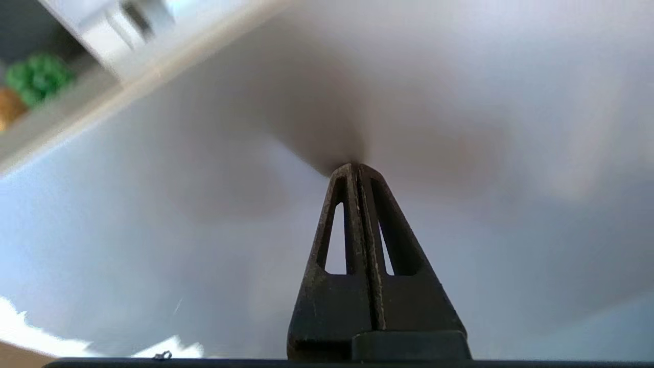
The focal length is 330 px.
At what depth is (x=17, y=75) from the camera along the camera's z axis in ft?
1.457

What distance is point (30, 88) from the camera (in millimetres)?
446

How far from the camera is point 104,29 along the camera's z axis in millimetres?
324

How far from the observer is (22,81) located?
0.445m

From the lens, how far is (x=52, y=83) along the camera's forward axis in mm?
457

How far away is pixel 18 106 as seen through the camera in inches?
17.12

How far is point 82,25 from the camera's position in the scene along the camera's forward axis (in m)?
0.316
